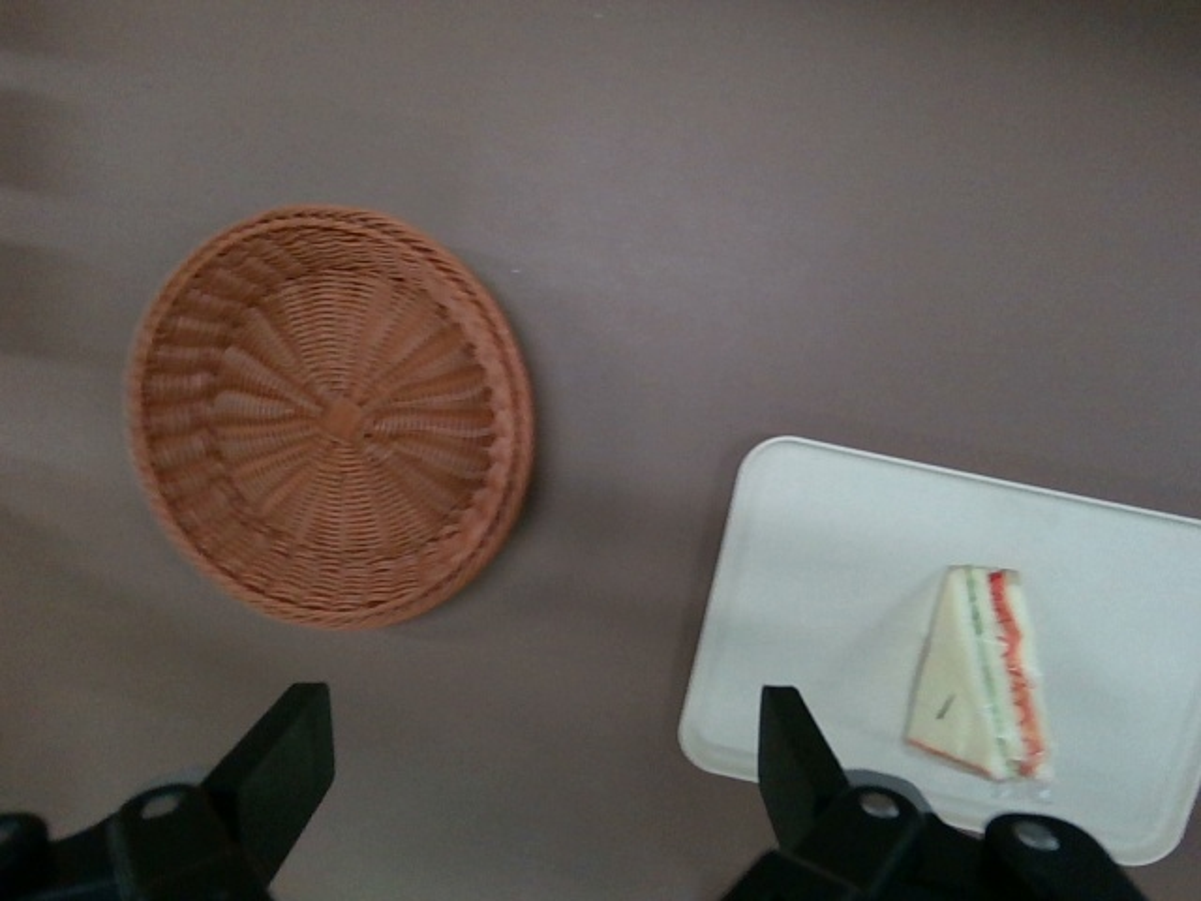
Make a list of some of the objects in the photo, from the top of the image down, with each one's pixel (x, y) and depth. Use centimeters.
1. brown wicker basket: [333, 415]; 53.8 cm
2. white plastic tray: [832, 562]; 53.6 cm

